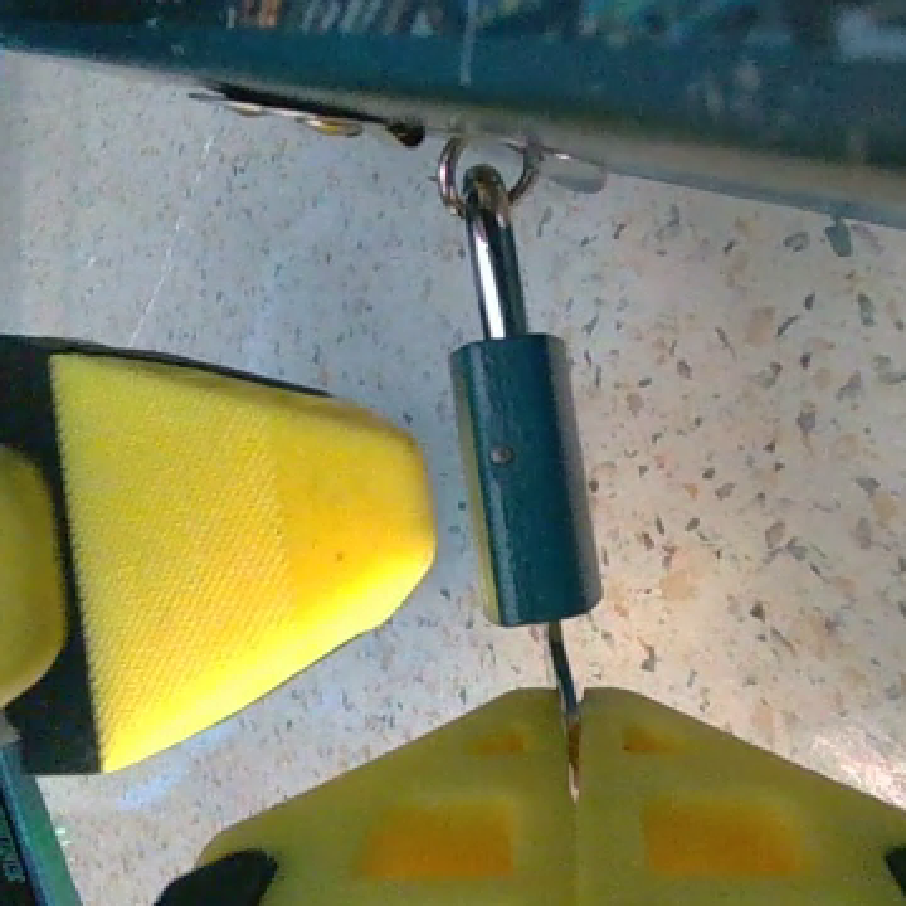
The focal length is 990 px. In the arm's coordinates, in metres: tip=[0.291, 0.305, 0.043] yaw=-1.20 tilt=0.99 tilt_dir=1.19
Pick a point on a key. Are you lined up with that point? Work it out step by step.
Key: pixel (564, 698)
Going straight down, the gripper lands at: (793, 699)
Gap right in the image ~ 0.004 m
Gap up in the image ~ 0.005 m
Image right, in the arm's axes = (cos(yaw), sin(yaw)) = (cos(-1.20), sin(-1.20)) = (0.362, -0.932)
Image up, in the arm's axes = (-sin(yaw), cos(yaw)) = (0.932, 0.362)
Move = gap right * image right + gap up * image up = 0.004 * (0.362, -0.932) + 0.005 * (0.932, 0.362) = (0.006, -0.002) m
Goal = tip + move = (0.291, 0.305) + (0.006, -0.002) = (0.297, 0.303) m
Length of the move = sqrt(0.006**2 + (-0.002)**2) = 0.006 m
Lined up (within 0.02 m)? 0.006 < 0.02, so yes
